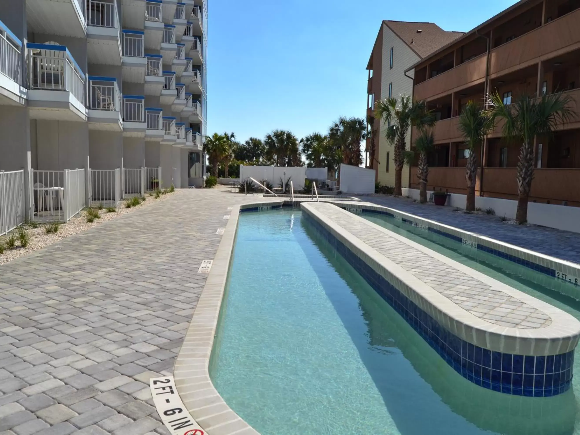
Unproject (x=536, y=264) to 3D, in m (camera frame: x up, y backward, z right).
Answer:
(-0.98, -9.63, 5.13)

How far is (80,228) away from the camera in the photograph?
12872 millimetres

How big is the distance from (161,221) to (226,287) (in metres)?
7.62

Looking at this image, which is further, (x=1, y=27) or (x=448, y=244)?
(x=448, y=244)

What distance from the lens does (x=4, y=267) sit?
8.06m

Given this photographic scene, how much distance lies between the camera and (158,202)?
22.6 metres

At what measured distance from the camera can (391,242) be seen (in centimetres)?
1045

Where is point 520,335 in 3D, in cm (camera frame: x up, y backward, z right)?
(-113, -447, 222)

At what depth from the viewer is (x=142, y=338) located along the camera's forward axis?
4.91 m

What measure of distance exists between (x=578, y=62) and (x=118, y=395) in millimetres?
19350

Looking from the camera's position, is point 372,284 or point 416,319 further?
point 372,284

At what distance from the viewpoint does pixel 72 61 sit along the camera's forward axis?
1464 centimetres

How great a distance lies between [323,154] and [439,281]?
5116 cm

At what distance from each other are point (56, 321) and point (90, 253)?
423 cm

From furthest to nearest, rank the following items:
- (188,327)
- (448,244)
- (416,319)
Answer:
(448,244)
(416,319)
(188,327)

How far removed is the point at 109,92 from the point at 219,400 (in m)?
18.7

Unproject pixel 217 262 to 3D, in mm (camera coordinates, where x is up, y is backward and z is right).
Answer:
(-825, -8475, -1314)

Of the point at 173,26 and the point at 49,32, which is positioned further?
the point at 173,26

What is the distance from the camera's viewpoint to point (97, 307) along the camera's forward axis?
19.4 feet

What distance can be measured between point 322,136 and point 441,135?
3310cm

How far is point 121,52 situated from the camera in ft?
69.2

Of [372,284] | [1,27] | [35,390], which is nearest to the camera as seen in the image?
[35,390]

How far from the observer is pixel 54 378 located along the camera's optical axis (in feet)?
13.1
